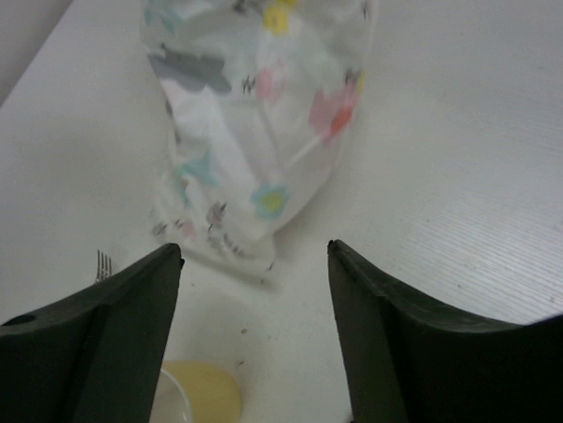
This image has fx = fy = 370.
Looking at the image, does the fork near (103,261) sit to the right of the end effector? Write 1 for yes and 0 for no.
0

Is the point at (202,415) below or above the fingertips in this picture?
Below

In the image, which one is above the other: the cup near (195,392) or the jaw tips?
The jaw tips

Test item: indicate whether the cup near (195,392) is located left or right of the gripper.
Left

